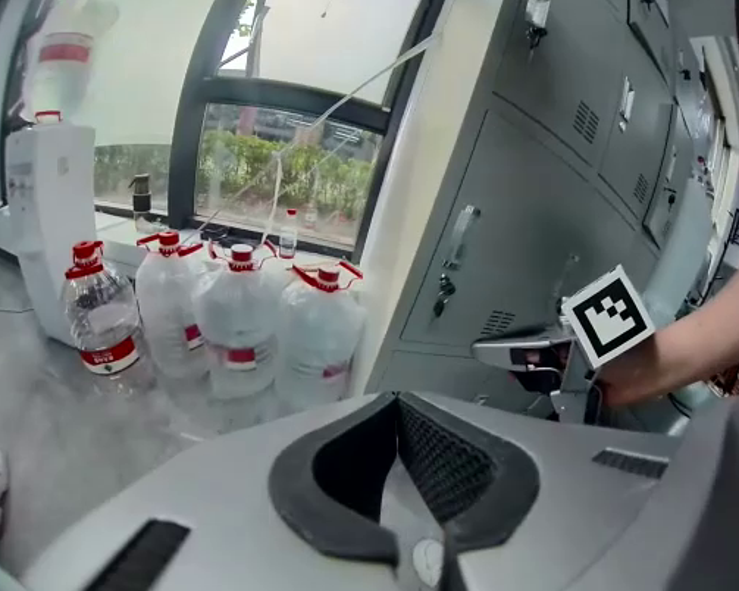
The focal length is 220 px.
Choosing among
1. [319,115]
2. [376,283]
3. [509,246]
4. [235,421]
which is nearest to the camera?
[509,246]

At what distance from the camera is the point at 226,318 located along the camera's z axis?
562 mm

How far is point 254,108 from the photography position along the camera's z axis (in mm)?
739

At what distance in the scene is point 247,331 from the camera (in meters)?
0.60

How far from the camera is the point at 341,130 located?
0.81 metres

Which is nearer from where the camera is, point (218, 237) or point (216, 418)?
point (216, 418)

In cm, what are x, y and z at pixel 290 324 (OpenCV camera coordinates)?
(-22.1, 8.0, 60.3)

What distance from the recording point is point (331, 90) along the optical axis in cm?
70.4

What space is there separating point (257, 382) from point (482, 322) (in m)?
0.73

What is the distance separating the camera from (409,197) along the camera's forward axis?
416mm

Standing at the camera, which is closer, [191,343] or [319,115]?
[191,343]

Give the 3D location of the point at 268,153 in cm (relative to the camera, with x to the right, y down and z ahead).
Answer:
(-46.4, -62.8, 85.1)

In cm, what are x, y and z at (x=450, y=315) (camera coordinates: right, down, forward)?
(15.1, 3.8, 39.6)

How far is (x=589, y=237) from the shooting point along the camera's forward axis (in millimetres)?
337

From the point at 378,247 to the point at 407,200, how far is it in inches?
8.19

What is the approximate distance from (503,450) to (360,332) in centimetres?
58.2

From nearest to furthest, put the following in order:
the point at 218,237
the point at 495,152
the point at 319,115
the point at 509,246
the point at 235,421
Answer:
the point at 495,152 < the point at 509,246 < the point at 235,421 < the point at 319,115 < the point at 218,237

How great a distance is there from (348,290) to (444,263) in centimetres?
36.1

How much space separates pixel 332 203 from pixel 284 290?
54.1cm

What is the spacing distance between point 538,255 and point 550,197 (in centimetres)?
10.9

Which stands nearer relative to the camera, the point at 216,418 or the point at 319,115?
the point at 216,418

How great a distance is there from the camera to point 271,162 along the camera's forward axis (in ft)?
2.81

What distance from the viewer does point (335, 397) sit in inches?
29.31
